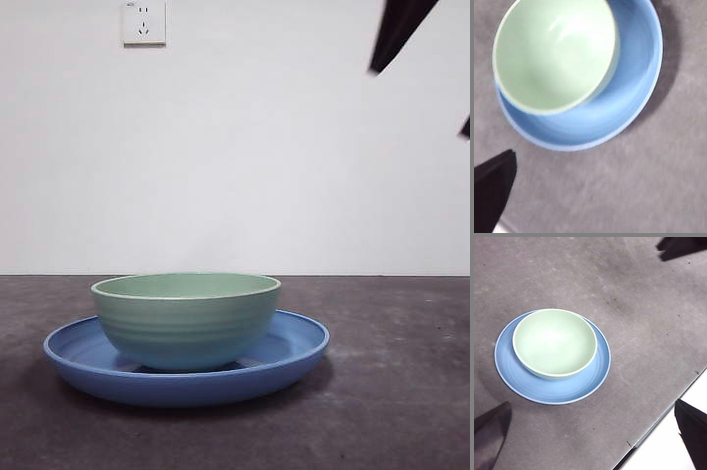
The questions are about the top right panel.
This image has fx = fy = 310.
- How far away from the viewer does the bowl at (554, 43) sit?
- 35.6 centimetres
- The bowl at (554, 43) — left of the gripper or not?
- yes
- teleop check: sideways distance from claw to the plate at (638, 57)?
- right 0.8 centimetres
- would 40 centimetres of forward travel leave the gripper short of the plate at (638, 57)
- no
